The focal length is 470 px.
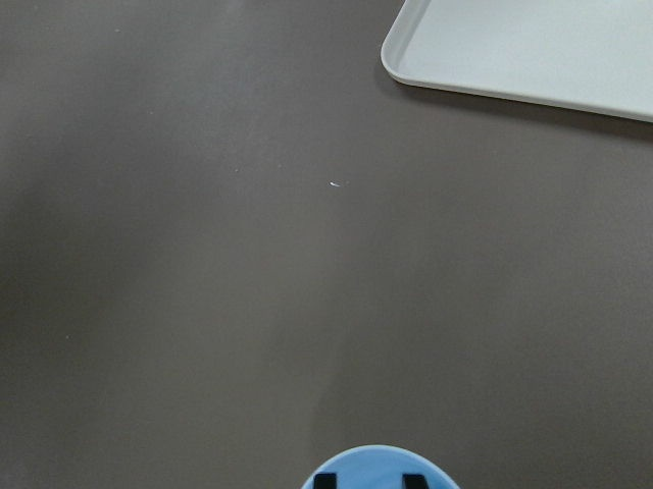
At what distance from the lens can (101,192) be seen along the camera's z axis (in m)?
0.419

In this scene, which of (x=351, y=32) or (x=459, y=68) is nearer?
(x=459, y=68)

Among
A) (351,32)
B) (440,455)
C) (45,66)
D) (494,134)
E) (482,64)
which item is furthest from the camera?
(45,66)

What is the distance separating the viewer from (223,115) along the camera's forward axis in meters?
0.414

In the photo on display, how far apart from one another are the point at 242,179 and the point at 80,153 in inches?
7.38

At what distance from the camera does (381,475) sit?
0.200 metres

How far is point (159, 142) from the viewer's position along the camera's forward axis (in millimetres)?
425

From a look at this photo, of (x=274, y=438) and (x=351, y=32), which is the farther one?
(x=351, y=32)

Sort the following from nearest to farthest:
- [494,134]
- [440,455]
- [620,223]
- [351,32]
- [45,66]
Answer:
[440,455], [620,223], [494,134], [351,32], [45,66]

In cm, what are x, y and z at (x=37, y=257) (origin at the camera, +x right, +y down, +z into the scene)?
(-25.2, 1.2, 40.8)

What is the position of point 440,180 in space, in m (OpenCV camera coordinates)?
(0.077, -0.043, 0.324)

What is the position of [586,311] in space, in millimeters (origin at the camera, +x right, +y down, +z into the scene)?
(144, 38, 262)

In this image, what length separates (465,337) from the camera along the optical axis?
0.276 meters

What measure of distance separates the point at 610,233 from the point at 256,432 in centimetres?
24.2

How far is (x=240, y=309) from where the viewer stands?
1.075 feet

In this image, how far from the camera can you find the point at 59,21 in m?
0.569

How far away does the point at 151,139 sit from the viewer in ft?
1.409

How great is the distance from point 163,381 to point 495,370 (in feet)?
0.704

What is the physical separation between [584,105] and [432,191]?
4.40 inches

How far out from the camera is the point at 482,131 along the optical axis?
1.084 feet

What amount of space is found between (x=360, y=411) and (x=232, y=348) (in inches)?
3.82

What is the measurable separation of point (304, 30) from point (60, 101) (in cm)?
27.3

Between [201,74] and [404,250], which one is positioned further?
[201,74]
